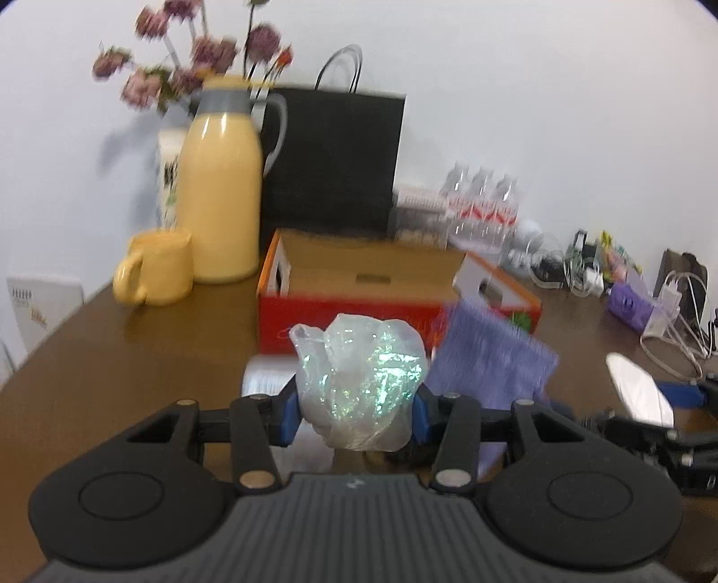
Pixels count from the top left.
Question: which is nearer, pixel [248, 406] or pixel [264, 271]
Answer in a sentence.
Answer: For pixel [248, 406] versus pixel [264, 271], closer to the camera is pixel [248, 406].

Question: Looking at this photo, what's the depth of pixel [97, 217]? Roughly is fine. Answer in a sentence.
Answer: The distance from the camera to pixel [97, 217] is 26 inches.

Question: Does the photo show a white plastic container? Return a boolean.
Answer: True

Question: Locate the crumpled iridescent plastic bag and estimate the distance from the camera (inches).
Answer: [359, 381], 5 inches

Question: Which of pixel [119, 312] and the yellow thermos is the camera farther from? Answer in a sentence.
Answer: Between pixel [119, 312] and the yellow thermos, the one lying at greater depth is the yellow thermos.

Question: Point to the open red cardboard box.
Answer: [359, 277]

